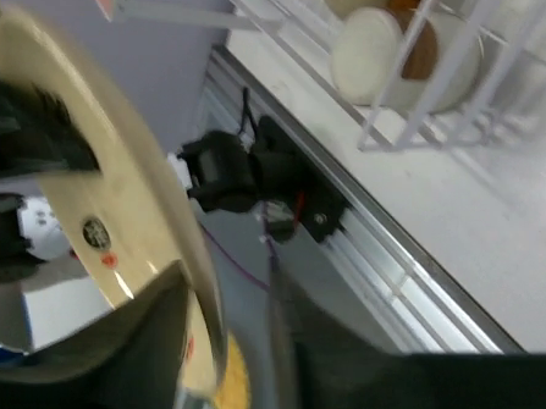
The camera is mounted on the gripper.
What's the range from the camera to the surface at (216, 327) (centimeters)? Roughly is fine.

Roughly 14 centimeters.

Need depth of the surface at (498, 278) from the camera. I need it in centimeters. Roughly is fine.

Around 40 centimeters.

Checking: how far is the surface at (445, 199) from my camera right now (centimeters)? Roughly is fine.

It's roughly 44 centimeters from the lens.

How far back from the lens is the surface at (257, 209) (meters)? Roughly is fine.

0.70 meters.

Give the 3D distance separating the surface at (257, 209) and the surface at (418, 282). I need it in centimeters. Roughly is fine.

Around 29 centimeters.

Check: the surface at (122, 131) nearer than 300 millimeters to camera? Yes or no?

Yes.

